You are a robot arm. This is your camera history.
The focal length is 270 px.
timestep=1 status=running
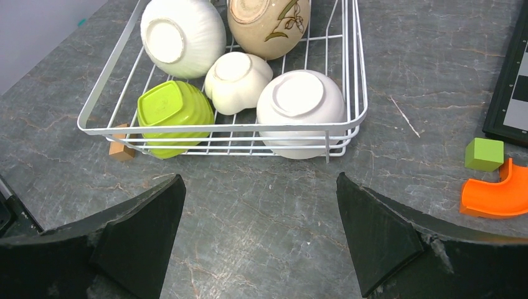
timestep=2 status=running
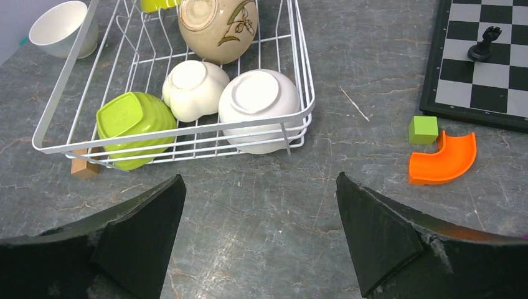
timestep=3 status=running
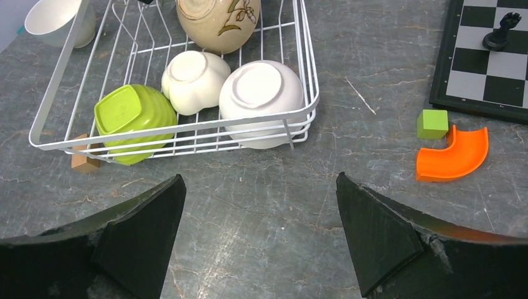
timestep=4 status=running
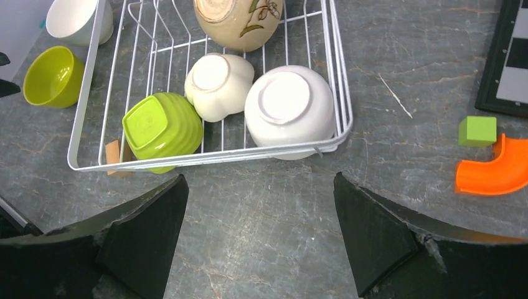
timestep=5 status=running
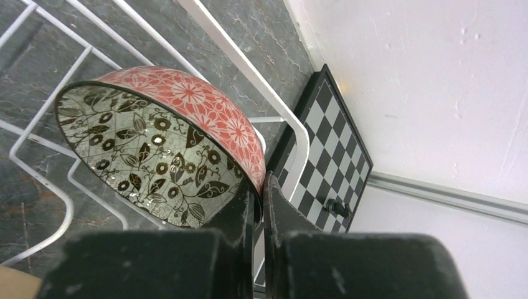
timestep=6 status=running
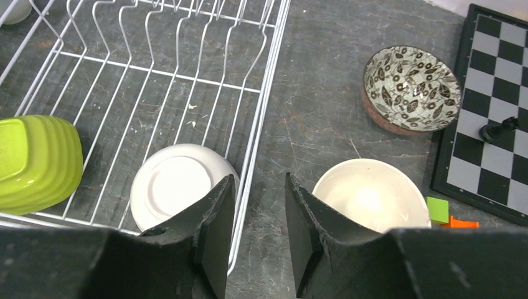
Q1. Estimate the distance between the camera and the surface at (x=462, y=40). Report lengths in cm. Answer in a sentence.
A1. The depth of the surface at (x=462, y=40) is 38.9 cm.

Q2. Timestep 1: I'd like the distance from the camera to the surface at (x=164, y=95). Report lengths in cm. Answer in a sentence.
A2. Measured from the camera, the surface at (x=164, y=95) is 34.7 cm away.

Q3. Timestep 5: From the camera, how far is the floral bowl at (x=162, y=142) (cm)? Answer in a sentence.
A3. Looking through the camera, the floral bowl at (x=162, y=142) is about 17.6 cm away.

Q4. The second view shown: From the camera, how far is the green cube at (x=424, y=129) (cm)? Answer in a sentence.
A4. Seen from the camera, the green cube at (x=424, y=129) lies at a depth of 30.3 cm.

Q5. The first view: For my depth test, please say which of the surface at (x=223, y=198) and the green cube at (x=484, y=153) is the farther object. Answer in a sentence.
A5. Between the surface at (x=223, y=198) and the green cube at (x=484, y=153), the one lying at greater depth is the surface at (x=223, y=198).

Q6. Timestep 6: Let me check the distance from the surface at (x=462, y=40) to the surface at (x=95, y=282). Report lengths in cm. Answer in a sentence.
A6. The actual distance between the surface at (x=462, y=40) and the surface at (x=95, y=282) is close to 50.6 cm.

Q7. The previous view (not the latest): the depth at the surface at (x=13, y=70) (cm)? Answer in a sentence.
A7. The estimated depth of the surface at (x=13, y=70) from the camera is 15.5 cm.

